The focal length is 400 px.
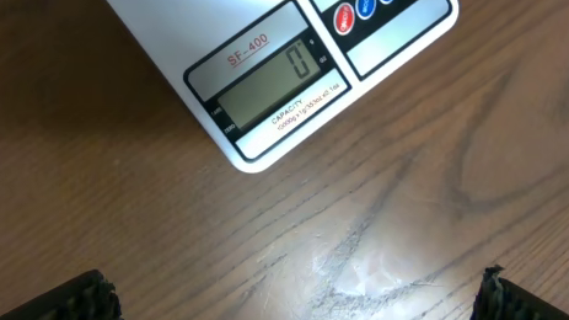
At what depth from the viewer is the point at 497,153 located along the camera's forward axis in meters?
0.24

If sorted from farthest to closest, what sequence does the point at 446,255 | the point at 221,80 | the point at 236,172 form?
the point at 446,255 > the point at 236,172 > the point at 221,80

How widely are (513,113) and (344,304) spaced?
0.505ft

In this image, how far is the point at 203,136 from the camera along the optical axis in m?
0.21

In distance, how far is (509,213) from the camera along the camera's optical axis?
0.794 ft

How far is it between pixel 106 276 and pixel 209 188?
70 mm

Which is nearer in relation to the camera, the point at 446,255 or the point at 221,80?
the point at 221,80

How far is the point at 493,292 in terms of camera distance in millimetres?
93

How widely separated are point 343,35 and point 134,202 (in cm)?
13.8

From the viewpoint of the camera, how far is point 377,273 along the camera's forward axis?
232 millimetres

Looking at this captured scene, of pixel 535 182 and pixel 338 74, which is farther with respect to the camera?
pixel 535 182

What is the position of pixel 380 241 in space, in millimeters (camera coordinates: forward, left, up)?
(231, -56, -48)

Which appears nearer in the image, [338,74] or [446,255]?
[338,74]

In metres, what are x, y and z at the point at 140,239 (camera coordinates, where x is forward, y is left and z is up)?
(0.212, 0.075, -0.042)

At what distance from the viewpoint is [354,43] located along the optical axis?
0.20 meters

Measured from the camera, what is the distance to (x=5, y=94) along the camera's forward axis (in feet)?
0.66

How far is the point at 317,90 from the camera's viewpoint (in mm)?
205

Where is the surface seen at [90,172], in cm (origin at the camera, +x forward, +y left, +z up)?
(20.7, 9.9, -0.7)

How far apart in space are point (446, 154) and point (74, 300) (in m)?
0.21

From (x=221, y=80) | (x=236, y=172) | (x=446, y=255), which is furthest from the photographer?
(x=446, y=255)

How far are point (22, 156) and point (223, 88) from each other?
0.349 ft

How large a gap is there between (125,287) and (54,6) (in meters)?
0.15

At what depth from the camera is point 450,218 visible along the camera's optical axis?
0.24 meters
